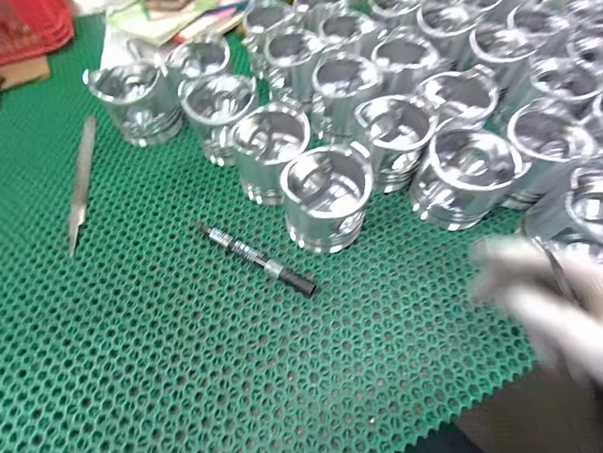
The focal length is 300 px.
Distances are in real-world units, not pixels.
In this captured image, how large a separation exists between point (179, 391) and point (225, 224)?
0.588 feet

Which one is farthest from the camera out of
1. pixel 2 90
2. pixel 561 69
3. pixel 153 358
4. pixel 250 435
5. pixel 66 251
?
pixel 2 90

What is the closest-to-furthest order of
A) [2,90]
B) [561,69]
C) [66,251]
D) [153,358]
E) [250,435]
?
[250,435]
[153,358]
[66,251]
[561,69]
[2,90]

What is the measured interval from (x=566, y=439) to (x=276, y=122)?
0.773 meters

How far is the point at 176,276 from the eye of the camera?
330 mm

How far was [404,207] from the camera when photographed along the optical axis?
0.368m

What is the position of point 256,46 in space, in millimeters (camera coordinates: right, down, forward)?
(-70, -280, 462)

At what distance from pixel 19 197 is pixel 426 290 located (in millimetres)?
518

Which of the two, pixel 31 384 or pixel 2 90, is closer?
pixel 31 384

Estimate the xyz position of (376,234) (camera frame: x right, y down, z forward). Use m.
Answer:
(0.089, 0.010, 0.349)

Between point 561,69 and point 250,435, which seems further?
point 561,69

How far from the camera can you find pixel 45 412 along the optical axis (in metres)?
0.266

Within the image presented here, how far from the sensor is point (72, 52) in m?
0.548

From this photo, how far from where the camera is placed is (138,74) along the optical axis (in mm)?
413

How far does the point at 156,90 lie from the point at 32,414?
0.374m

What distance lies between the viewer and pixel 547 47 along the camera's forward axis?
1.442 ft

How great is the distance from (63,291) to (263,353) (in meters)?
0.233

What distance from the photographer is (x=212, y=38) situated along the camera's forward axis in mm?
416

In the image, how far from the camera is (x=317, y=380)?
276mm

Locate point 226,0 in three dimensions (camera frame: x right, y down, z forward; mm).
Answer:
(-144, -433, 568)

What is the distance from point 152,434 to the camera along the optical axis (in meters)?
0.258

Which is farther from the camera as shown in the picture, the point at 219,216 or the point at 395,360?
the point at 219,216

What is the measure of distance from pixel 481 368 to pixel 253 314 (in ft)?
0.737
